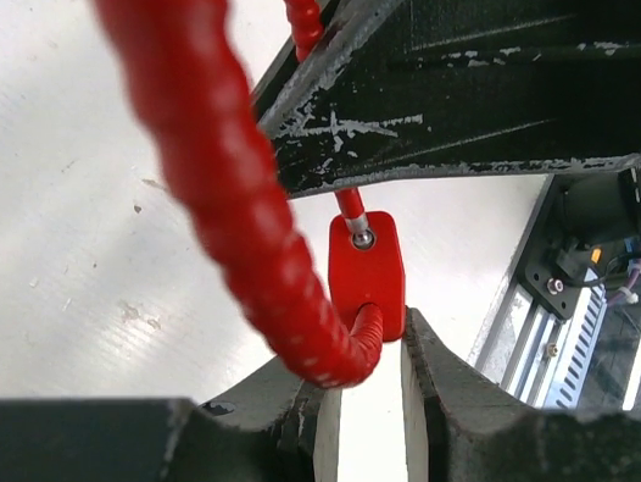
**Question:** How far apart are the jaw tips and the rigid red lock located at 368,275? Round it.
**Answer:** 1 in.

